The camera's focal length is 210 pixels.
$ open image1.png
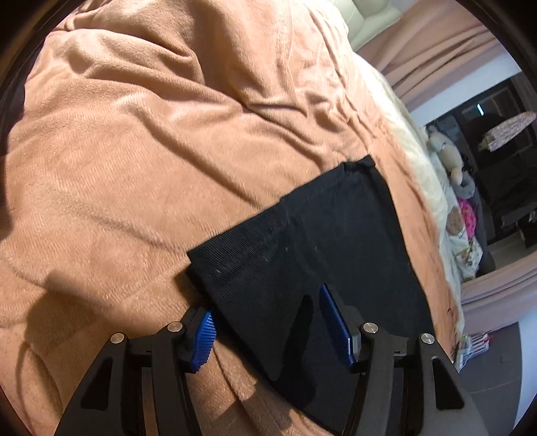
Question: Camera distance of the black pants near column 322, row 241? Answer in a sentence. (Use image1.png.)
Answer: From the lens, the black pants near column 322, row 241 is about 15.2 cm away.

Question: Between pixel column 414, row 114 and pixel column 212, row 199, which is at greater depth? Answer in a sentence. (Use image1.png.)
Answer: In terms of distance to the camera, between pixel column 414, row 114 and pixel column 212, row 199 the larger belongs to pixel column 414, row 114.

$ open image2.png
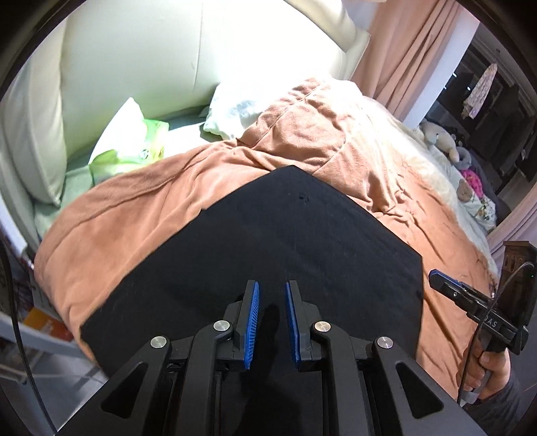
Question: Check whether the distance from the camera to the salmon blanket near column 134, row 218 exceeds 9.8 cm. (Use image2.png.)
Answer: Yes

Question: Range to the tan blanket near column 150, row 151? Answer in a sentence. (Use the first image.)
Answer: The z-distance from the camera to the tan blanket near column 150, row 151 is 10.0 cm.

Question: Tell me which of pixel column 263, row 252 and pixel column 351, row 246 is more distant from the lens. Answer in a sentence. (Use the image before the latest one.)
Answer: Comparing pixel column 263, row 252 with pixel column 351, row 246, the object at greater depth is pixel column 351, row 246.

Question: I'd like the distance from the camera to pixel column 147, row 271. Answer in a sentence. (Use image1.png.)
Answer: Pixel column 147, row 271 appears at a camera distance of 8.3 cm.

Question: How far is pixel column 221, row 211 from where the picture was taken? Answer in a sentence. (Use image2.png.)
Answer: Relative to the camera, pixel column 221, row 211 sits at a depth of 18.0 cm.

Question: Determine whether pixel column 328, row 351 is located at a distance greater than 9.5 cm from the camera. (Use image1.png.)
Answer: Yes

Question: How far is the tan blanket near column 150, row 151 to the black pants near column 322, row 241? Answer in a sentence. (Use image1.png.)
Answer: The estimated distance from the black pants near column 322, row 241 to the tan blanket near column 150, row 151 is 13.3 cm.

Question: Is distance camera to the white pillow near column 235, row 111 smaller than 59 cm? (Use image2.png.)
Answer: Yes

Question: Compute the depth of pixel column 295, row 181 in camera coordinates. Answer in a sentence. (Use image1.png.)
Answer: Along the camera's viewing axis, pixel column 295, row 181 is 16.5 cm out.

